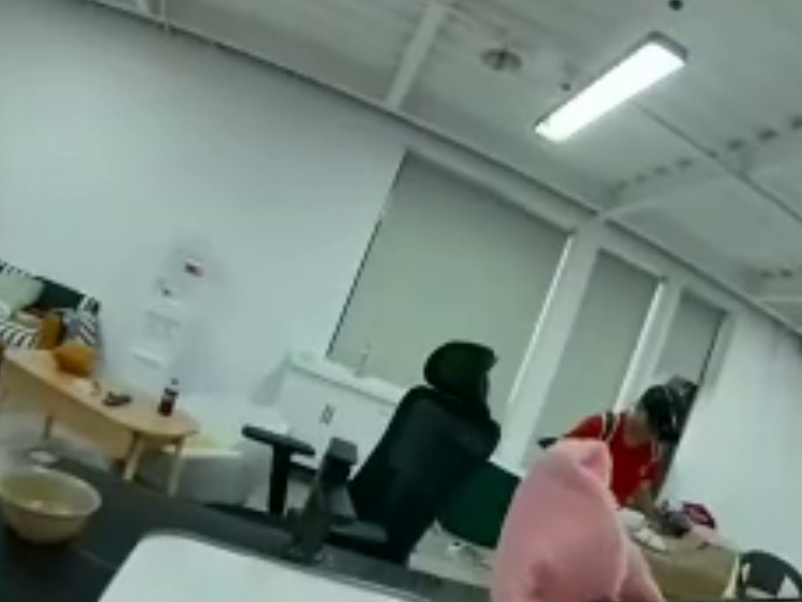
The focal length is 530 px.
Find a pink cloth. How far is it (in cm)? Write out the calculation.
Position in the image: (569, 558)
Edge pixels: (496, 565), (617, 520)
Span in the image = √((617 - 496)² + (565 - 520)²) = 129 px
Actual span ≈ 3.7 cm
Distance = focal length · actual span / span in the image = 530 · 3.7 / 129 = 15.2 cm
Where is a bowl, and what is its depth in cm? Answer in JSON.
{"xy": [40, 516], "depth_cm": 48.1}
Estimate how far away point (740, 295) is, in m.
4.452
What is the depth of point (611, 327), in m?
4.325
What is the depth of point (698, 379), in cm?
455.8
